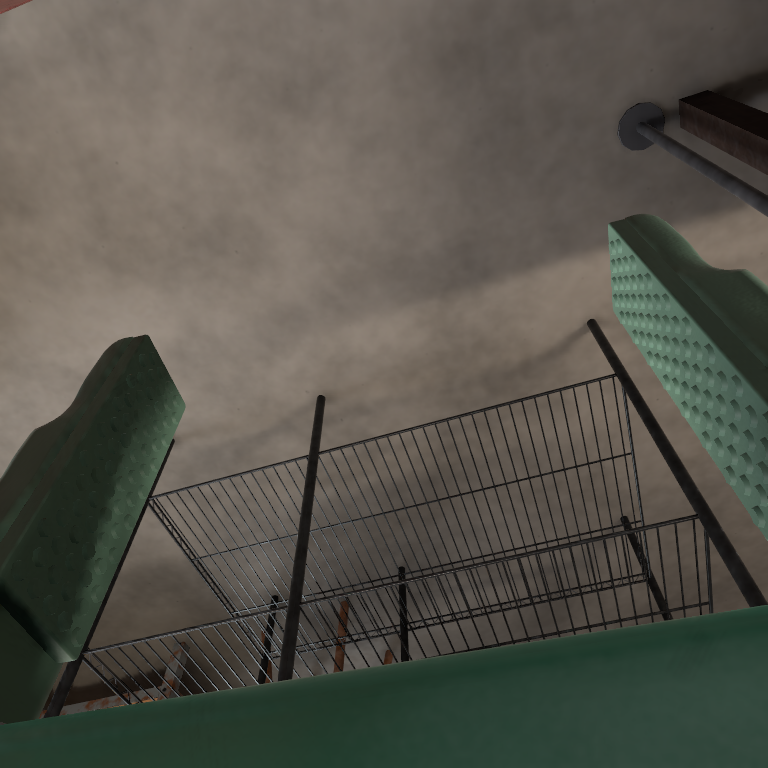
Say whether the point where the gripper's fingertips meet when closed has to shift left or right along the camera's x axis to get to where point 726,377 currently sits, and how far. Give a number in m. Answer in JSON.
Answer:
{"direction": "right", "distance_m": 0.050}

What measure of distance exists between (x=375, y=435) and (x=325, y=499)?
299mm

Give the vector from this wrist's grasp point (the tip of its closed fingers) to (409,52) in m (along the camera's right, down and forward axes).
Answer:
(0.053, -0.660, 1.136)

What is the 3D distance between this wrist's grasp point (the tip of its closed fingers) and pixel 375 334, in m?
1.505

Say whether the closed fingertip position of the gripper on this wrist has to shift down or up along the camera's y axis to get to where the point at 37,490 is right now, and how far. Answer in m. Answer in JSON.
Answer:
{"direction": "down", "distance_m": 0.032}

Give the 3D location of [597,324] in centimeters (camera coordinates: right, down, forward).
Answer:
(54.2, -15.1, 160.0)

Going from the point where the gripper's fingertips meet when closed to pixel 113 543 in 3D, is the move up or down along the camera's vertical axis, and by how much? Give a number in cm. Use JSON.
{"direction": "down", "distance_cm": 4.4}

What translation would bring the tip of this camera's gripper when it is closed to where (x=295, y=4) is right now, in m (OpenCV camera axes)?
(-0.172, -0.729, 1.088)

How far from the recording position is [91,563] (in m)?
0.109

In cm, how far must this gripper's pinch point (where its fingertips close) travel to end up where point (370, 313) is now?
147.6

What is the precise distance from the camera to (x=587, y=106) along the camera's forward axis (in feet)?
4.401

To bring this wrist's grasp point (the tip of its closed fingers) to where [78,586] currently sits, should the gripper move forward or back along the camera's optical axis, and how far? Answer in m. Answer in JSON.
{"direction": "back", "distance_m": 0.041}

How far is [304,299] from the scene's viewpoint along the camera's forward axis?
62.52 inches

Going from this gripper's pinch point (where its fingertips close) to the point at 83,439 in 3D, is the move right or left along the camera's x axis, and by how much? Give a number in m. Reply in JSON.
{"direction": "left", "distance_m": 0.053}

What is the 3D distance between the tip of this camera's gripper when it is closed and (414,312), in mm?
1477

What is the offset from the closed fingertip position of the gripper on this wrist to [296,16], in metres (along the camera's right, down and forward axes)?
(-0.172, -0.712, 1.099)

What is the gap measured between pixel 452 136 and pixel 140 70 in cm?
66.3

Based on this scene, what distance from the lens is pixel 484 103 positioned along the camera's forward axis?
1336 mm

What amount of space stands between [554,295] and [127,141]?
105.6cm

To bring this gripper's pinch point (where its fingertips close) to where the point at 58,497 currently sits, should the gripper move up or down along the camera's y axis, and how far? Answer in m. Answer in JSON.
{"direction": "down", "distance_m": 0.033}
